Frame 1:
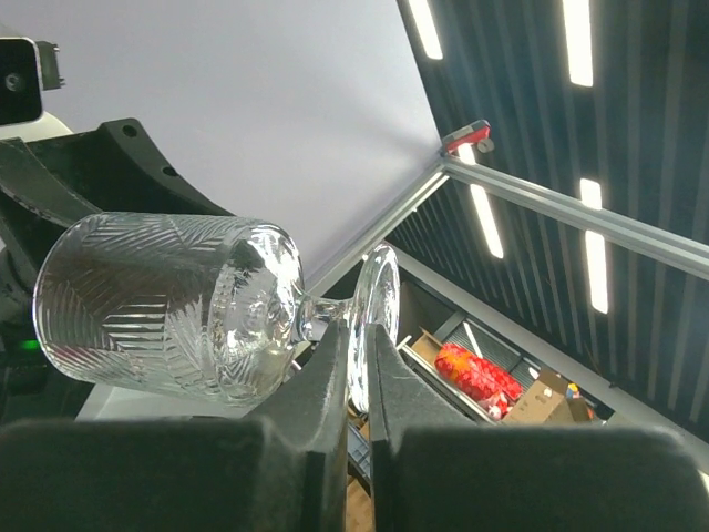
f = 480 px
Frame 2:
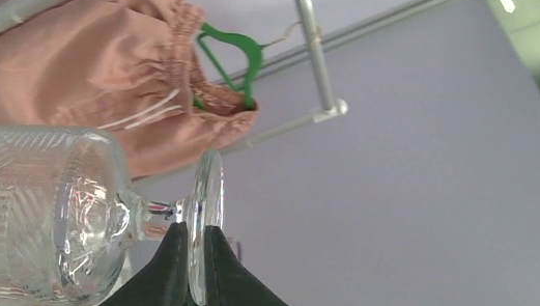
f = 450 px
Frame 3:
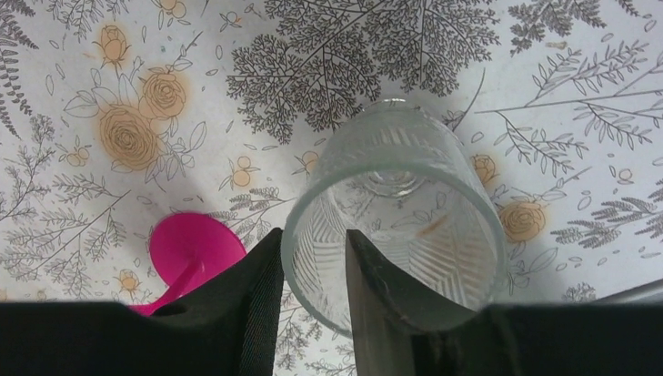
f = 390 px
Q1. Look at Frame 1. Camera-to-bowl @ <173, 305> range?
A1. roughly 155 millimeters

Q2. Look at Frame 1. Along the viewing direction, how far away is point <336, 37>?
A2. roughly 760 millimeters

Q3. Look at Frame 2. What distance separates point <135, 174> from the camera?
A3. roughly 807 millimeters

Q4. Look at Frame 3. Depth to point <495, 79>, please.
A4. roughly 201 millimeters

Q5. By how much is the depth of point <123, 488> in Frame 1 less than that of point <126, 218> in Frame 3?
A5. 240 millimeters

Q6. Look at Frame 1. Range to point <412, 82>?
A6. roughly 886 millimeters

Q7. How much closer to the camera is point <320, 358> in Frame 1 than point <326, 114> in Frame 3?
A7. 110 millimeters

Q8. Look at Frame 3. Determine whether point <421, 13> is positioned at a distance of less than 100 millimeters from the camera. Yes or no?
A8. no

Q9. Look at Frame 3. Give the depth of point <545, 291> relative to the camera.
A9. roughly 245 millimeters

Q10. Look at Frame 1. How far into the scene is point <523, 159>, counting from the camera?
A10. roughly 3253 millimeters

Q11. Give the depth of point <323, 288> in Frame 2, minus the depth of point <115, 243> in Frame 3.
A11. 705 millimeters

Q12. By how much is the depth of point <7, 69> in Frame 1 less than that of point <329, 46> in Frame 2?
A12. 862 millimeters

